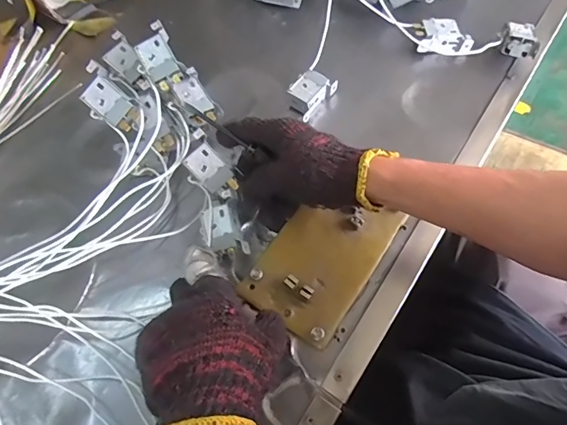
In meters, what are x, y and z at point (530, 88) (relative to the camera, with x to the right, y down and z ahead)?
(0.807, -0.408, 1.424)

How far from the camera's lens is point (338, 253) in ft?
1.416

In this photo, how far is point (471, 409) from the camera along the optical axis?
1.117ft

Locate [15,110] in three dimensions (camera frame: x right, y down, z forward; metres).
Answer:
(-0.321, -0.122, 0.521)

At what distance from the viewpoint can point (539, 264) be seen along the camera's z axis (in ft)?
1.080

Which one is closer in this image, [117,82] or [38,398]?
[38,398]

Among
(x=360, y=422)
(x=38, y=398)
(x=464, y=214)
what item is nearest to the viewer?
(x=464, y=214)

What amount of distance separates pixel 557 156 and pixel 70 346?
142.5cm

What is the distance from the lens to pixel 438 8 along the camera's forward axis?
1.905 feet

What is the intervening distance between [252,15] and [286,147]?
1.028 ft

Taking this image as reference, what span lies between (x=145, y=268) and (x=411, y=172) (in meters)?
0.280

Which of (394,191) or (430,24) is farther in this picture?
(430,24)

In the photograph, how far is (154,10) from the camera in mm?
615

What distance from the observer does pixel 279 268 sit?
16.63 inches

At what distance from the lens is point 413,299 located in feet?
1.841

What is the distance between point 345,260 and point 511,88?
0.304 m

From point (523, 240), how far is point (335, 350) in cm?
18.6

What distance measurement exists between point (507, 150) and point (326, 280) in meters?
1.185

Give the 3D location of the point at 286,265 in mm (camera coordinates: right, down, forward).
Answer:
(3, 52, 423)

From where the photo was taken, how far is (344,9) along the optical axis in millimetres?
603

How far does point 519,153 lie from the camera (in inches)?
53.21

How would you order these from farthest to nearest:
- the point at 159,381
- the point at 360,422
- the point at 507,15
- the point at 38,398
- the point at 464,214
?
1. the point at 507,15
2. the point at 360,422
3. the point at 38,398
4. the point at 464,214
5. the point at 159,381
